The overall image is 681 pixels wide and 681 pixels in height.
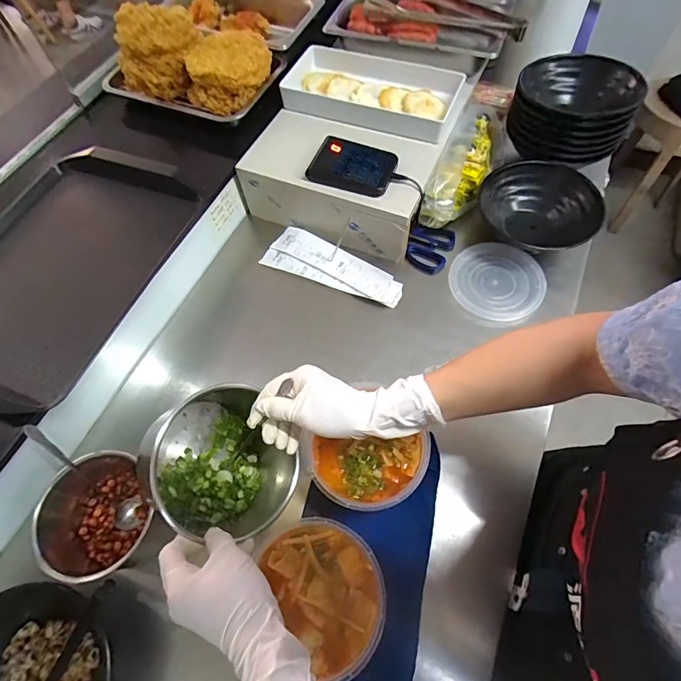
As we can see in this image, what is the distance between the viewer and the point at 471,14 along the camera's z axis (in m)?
0.695

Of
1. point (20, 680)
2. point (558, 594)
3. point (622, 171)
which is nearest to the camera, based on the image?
point (558, 594)

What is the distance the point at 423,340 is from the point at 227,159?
486mm

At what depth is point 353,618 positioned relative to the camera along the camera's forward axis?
0.409 meters

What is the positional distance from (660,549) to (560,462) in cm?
40.5

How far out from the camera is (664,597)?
7.95 inches

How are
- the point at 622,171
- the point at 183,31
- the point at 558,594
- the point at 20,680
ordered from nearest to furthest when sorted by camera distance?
the point at 558,594
the point at 20,680
the point at 183,31
the point at 622,171

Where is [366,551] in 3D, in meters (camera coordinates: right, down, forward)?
(0.027, 0.221, 0.429)

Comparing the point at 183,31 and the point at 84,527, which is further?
the point at 183,31

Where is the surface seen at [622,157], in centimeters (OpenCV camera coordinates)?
(121.1, -78.7, 175.5)

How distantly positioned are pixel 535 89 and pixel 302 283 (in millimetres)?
534

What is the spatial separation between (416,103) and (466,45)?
0.189 m

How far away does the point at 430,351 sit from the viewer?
623mm

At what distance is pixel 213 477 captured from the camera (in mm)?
456

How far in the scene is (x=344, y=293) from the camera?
0.673 meters

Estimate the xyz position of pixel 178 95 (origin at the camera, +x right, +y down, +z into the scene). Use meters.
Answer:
(-0.295, -0.445, 0.742)

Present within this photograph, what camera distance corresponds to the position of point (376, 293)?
668 mm

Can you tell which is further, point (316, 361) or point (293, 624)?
point (316, 361)

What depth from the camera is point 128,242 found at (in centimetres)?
80.4

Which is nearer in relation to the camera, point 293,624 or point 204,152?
point 293,624

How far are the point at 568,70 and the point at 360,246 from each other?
1.533 ft

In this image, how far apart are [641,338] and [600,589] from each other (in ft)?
0.689

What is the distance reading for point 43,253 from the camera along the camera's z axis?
0.770 metres
